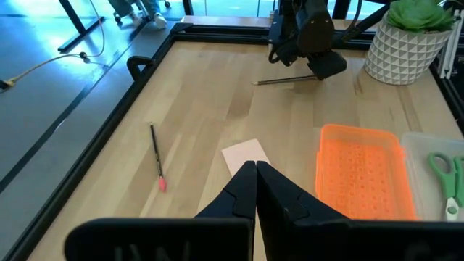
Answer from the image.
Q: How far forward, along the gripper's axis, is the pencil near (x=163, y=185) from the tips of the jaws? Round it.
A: ~11 in
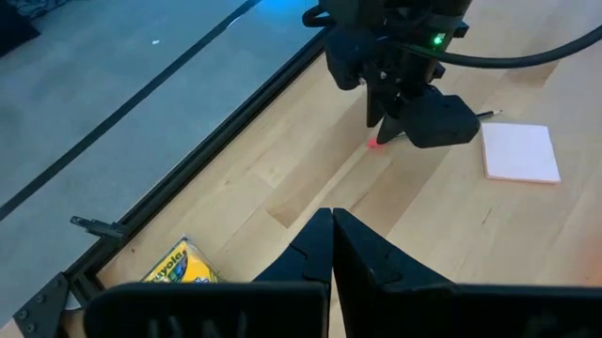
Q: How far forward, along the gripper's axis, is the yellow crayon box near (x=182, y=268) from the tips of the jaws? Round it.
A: ~7 in
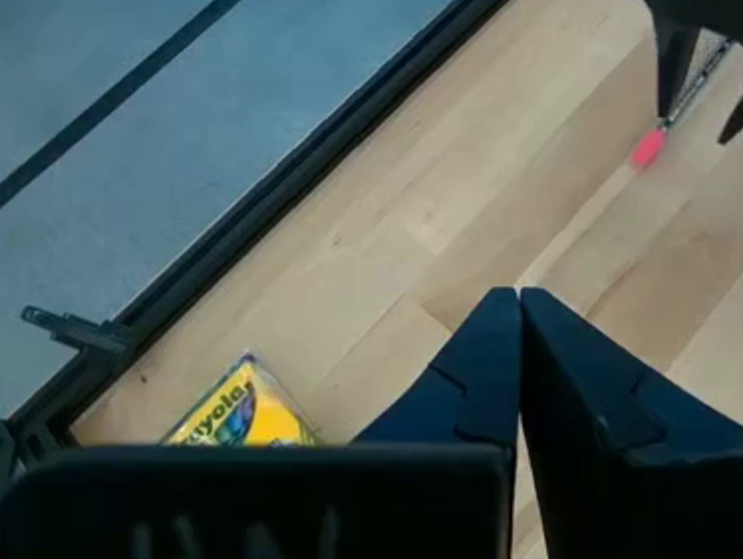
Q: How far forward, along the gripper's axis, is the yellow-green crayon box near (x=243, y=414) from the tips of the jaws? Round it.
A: ~7 in
